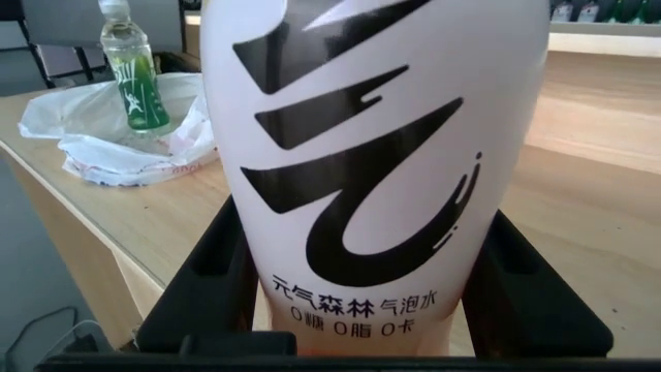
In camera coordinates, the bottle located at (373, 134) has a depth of 5.5 cm.
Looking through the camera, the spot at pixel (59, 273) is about 156.7 cm away.
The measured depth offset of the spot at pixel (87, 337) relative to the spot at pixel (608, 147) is 88.8 cm.
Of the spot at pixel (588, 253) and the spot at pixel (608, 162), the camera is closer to the spot at pixel (588, 253).
